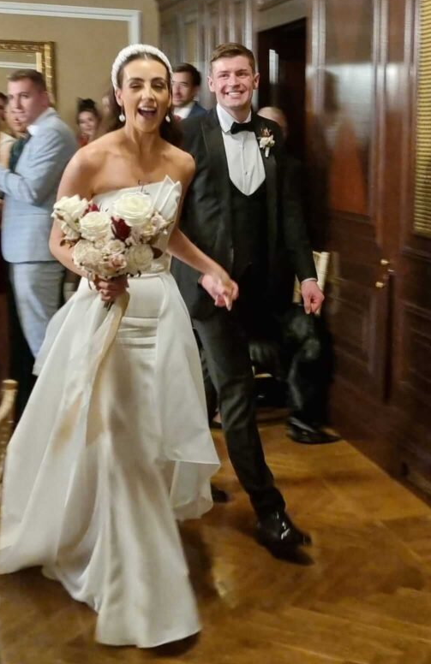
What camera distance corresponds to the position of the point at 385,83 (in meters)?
3.41

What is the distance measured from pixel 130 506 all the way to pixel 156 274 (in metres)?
0.69

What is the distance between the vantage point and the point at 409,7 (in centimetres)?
320

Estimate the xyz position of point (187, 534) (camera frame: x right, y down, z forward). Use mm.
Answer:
(-99, 711, 2997)

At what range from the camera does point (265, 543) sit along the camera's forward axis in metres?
2.89

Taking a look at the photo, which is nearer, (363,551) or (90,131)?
(363,551)

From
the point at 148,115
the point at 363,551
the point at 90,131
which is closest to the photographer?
the point at 148,115

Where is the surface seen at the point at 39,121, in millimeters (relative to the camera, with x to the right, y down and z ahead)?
(-763, -914, 3695)

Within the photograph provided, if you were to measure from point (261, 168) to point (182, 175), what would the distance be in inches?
25.9

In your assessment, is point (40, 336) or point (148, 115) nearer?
point (148, 115)

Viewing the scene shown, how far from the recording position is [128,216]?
2.15 meters

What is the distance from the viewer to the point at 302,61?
16.2ft

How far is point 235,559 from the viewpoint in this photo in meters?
2.82

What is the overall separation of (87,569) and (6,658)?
346mm

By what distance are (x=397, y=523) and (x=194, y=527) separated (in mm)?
738

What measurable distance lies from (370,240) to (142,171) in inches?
56.8

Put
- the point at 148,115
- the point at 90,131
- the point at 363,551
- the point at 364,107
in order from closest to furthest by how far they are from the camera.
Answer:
the point at 148,115 → the point at 363,551 → the point at 364,107 → the point at 90,131

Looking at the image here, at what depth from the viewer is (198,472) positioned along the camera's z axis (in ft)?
9.35

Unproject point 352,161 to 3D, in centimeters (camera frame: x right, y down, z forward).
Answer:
(61, -75, 375)

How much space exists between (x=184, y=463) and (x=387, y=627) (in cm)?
85

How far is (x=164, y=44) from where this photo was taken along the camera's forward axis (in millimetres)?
6705

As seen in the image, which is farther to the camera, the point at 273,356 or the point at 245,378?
the point at 273,356

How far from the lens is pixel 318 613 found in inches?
97.7
